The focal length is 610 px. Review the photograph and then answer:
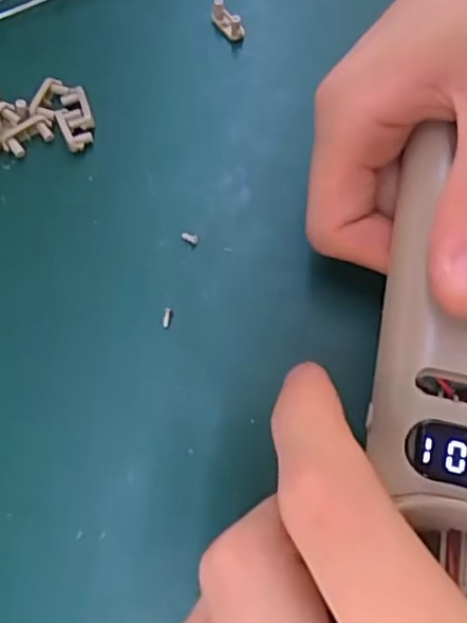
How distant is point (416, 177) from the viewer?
0.18 meters

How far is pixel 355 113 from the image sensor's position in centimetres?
16.4

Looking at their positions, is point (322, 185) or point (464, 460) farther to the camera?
point (322, 185)

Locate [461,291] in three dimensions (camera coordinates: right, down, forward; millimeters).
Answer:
(53, -5, 144)

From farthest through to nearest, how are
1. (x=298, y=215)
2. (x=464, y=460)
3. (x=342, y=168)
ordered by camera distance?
(x=298, y=215) → (x=342, y=168) → (x=464, y=460)

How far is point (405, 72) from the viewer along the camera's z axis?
157 mm

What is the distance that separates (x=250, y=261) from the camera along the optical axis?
20.8cm

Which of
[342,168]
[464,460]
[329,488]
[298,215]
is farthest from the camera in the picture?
[298,215]

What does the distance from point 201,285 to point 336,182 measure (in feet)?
0.19

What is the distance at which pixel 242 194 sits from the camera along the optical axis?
0.705 ft

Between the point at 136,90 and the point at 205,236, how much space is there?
2.90 inches

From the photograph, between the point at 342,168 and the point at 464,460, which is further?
the point at 342,168

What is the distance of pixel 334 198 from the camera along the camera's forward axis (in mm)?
179

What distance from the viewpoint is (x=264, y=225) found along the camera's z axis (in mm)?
212

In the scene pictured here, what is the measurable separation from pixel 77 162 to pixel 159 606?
0.15m

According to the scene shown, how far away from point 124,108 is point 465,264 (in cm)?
14.8

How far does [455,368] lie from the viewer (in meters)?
0.15

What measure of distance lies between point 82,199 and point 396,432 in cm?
13.3

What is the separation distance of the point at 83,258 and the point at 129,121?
0.06 metres

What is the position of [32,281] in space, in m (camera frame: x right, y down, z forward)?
(-0.068, -0.010, 0.206)

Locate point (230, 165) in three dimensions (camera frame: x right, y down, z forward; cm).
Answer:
(-0.1, -5.3, 21.9)

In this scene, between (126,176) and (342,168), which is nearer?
(342,168)

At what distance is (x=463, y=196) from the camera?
14.6 cm
